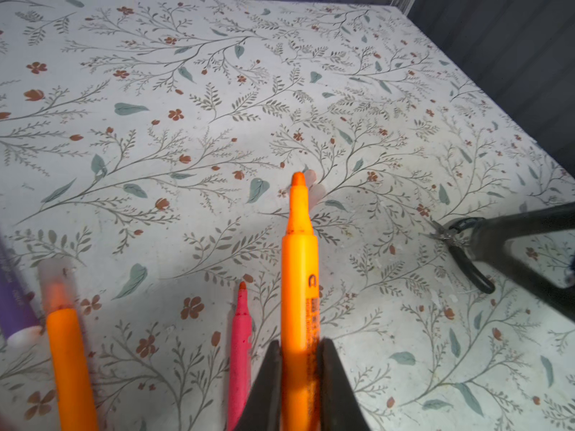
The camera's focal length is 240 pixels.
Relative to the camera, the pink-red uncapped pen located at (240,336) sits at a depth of 7 in.
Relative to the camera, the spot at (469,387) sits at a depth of 8 in.
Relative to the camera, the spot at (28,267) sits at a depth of 7 in.
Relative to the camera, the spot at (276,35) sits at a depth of 16 in.
